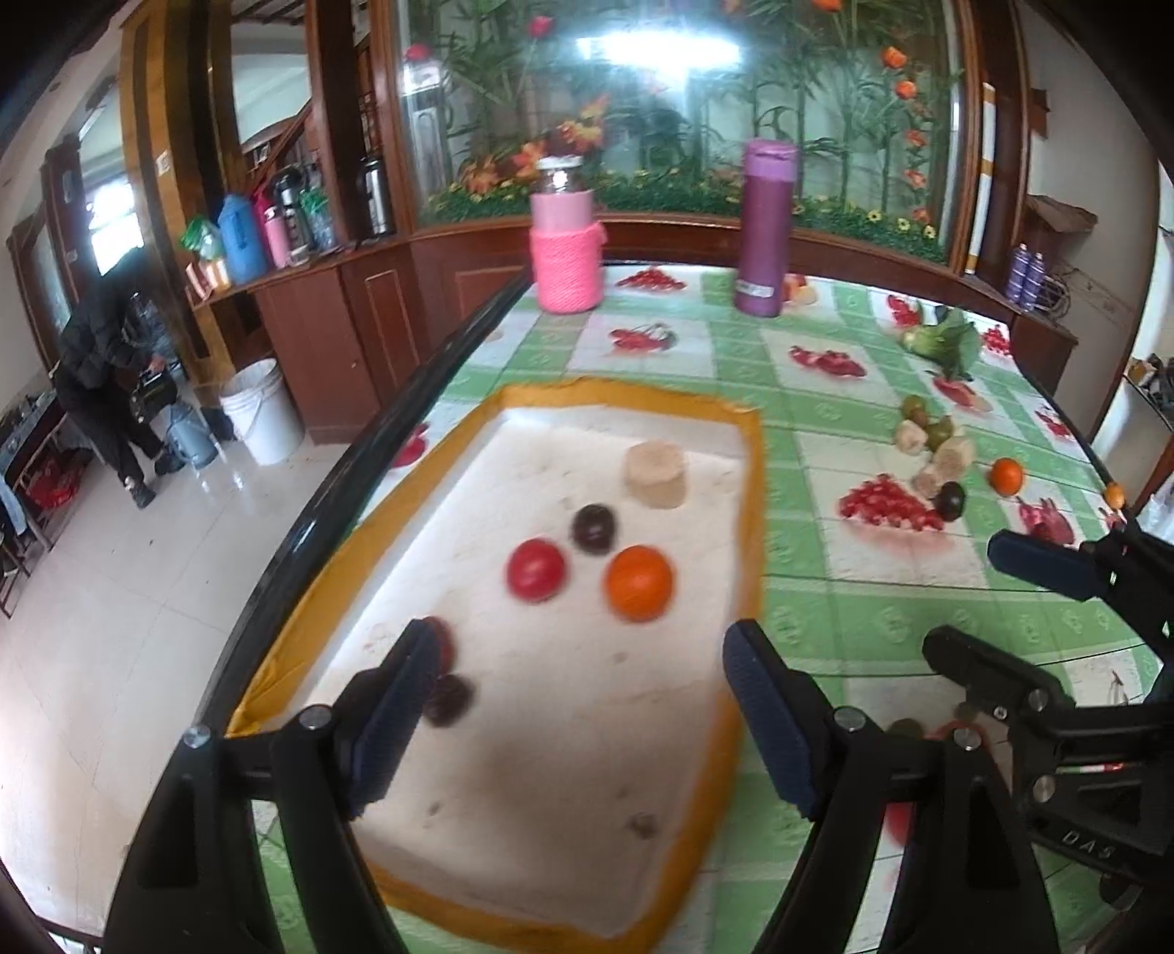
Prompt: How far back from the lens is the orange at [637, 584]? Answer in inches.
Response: 7.9 in

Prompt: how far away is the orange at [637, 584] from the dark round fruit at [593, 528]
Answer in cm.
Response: 4.6 cm

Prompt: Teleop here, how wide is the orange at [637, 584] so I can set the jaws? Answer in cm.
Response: 3.2 cm

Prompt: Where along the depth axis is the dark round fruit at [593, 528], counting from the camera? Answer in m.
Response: 0.234 m

